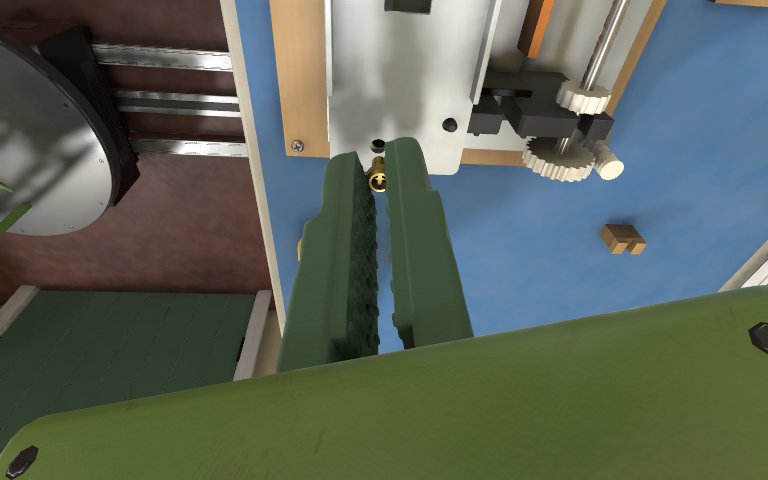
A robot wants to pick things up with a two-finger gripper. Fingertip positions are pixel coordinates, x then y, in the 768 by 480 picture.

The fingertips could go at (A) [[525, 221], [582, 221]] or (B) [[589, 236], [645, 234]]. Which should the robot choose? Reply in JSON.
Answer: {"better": "B", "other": "misses"}

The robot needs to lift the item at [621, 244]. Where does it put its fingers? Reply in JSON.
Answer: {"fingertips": [[581, 220], [654, 244]]}

